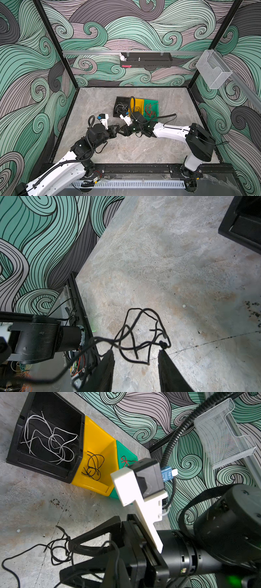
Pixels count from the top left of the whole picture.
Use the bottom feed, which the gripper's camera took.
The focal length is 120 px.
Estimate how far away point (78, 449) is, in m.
0.273
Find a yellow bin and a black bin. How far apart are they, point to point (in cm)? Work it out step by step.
Yellow bin: at (99, 440), depth ≈ 39.1 cm
Black bin: at (42, 468), depth ≈ 24.5 cm
Offset across the image ≈ 15.2 cm
Depth offset = 39.1 - 24.5 = 14.6 cm
Distance = sqrt(offset across the image^2 + depth offset^2) = sqrt(15.2^2 + 14.6^2) = 21.1 cm
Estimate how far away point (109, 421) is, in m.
0.576
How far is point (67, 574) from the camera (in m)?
0.123
